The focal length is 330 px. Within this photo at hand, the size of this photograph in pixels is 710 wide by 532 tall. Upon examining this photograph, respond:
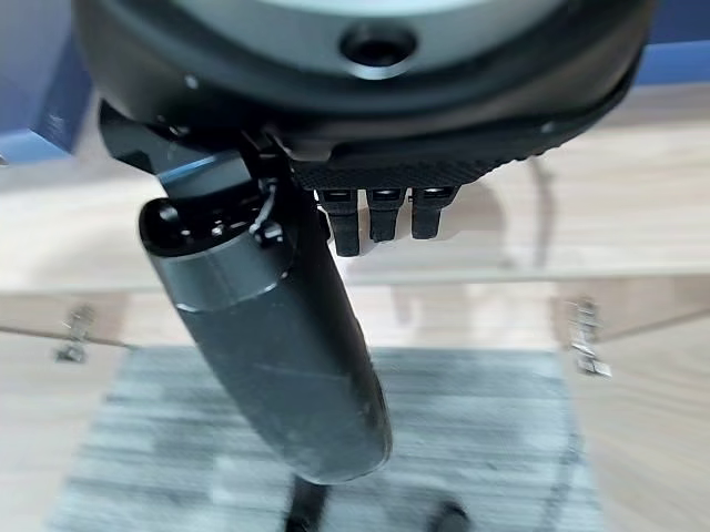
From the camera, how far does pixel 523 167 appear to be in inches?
5.76

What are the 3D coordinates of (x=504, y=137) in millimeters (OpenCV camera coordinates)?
(24, -22, 54)

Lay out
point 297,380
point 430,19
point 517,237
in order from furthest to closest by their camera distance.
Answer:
point 517,237, point 297,380, point 430,19

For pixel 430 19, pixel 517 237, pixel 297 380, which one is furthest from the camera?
pixel 517 237

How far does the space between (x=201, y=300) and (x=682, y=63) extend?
19.7 cm

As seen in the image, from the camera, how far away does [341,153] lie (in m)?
0.059

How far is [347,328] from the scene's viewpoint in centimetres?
7.1

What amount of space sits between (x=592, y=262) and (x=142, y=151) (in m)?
0.155

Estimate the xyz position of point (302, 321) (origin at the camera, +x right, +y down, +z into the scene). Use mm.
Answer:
(-10, 8, 62)

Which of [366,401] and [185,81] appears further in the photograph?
[366,401]

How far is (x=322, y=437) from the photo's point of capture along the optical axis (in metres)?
0.076

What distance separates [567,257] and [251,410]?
5.26 inches

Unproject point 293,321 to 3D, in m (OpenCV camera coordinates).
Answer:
(-0.011, 0.008, 0.061)

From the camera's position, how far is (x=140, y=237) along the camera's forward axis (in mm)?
55

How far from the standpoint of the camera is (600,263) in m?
0.136

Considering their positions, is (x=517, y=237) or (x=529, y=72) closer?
(x=529, y=72)

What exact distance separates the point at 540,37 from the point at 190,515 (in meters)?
0.850

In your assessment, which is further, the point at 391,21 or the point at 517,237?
the point at 517,237

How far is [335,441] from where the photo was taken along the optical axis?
77 millimetres

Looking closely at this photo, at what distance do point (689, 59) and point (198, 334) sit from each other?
201mm

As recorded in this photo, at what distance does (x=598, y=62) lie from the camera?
4.5 centimetres

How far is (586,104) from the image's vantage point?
1.99 inches

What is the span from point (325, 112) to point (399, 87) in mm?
11
